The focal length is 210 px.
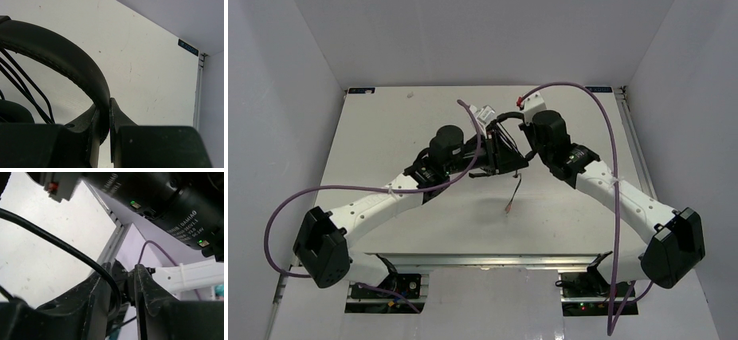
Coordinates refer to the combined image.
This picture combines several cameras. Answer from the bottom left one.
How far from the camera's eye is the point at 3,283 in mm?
377

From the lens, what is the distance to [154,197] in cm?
13.8

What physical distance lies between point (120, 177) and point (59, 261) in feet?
1.215

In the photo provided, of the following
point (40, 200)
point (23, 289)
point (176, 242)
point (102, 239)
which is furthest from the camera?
point (176, 242)

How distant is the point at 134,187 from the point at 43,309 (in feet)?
0.310

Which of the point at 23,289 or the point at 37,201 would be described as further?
the point at 37,201

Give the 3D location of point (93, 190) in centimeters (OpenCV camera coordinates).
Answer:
(-5.7, -20.2, 65.8)

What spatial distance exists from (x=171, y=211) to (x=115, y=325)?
45.8 centimetres

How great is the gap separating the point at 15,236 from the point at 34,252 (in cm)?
4.9

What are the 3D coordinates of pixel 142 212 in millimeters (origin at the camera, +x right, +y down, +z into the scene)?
(22, -32, 151)

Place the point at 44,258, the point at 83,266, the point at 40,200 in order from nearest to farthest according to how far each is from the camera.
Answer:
the point at 44,258 → the point at 40,200 → the point at 83,266

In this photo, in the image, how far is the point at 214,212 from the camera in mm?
138

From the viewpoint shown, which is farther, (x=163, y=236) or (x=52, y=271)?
(x=163, y=236)

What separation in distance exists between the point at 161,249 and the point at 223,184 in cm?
67.7

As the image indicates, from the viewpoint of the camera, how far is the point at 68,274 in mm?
487

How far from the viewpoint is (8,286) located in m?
0.382

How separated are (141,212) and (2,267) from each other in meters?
0.316

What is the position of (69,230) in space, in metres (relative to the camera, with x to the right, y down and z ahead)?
(-0.102, -0.064, 0.524)

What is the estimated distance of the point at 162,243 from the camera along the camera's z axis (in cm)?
77.6

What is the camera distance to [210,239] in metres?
0.152

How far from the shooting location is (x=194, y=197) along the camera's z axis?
13.2 cm

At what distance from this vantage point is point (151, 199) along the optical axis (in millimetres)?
139

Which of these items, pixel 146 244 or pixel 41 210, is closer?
pixel 41 210
